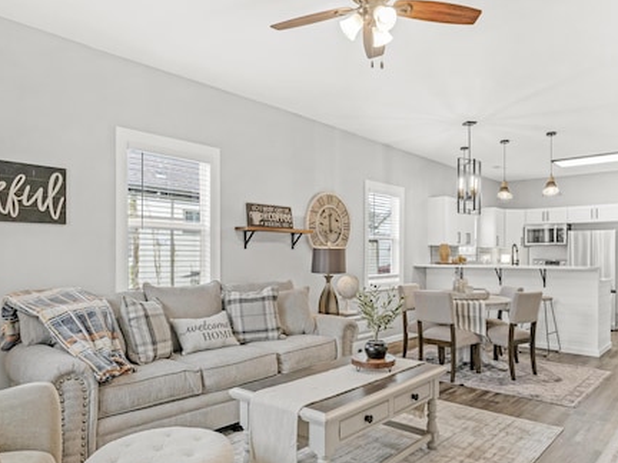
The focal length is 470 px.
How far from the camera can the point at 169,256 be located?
4.08 m

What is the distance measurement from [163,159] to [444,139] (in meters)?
3.64

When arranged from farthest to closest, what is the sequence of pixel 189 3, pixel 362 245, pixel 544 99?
pixel 362 245, pixel 544 99, pixel 189 3

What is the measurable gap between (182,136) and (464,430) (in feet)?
10.7

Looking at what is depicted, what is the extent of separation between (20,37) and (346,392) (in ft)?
10.3

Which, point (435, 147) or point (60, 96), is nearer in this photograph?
point (60, 96)

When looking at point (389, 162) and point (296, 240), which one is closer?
point (296, 240)

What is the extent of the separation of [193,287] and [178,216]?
0.71 m

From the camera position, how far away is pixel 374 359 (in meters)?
2.78

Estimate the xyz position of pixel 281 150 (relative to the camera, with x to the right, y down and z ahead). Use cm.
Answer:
(-29, -84, 500)

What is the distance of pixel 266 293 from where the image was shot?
4.01 meters

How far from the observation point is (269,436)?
2.29 metres

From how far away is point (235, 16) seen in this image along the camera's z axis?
313 centimetres

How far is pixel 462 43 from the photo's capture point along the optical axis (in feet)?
11.1

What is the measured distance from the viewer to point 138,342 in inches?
123

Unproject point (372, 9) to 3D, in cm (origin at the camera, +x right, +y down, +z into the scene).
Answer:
(33, -113, 244)

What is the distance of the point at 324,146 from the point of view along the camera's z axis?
5.51m

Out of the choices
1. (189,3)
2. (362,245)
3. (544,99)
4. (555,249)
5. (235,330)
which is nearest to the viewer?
(189,3)

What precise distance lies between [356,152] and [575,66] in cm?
275

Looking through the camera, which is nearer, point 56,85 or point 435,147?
point 56,85

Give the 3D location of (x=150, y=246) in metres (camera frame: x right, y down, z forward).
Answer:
(-1.31, 0.13, 3.97)

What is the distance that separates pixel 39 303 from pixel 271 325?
5.44 ft

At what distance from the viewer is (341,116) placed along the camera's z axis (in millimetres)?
5218
